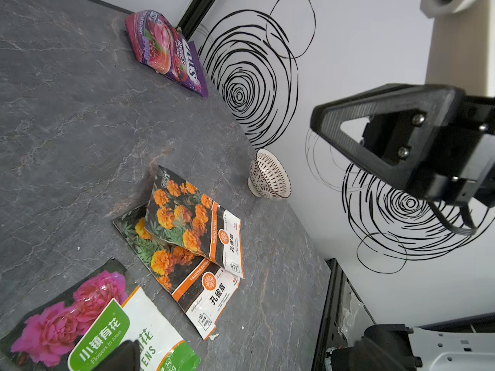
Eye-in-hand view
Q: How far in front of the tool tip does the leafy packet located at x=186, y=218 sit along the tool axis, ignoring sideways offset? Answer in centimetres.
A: 23.4
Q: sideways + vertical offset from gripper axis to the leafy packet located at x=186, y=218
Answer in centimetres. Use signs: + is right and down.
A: -8.2, 7.3
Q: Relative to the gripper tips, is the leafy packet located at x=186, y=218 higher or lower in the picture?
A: higher
